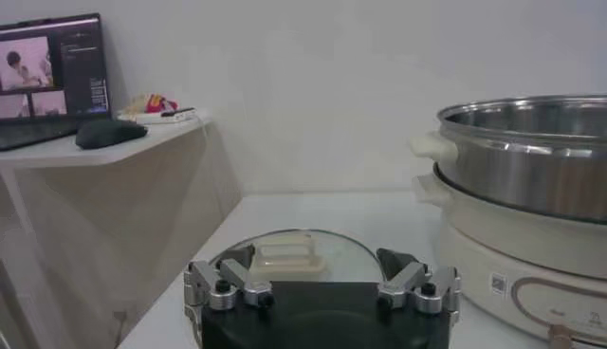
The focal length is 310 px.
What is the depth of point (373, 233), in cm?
56.3
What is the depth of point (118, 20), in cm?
71.5
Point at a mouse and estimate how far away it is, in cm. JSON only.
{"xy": [101, 134], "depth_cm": 48.4}
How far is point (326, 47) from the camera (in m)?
0.660
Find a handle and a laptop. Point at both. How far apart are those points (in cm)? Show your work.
Handle: pixel (431, 145), depth: about 36.1 cm
Laptop: pixel (53, 79), depth: about 76.1 cm
Gap across the image: about 79.3 cm
Depth gap = 76.1 - 36.1 = 40.0 cm
Distance = sqrt(gap across the image^2 + depth gap^2) = sqrt(79.3^2 + 40.0^2) = 88.8 cm
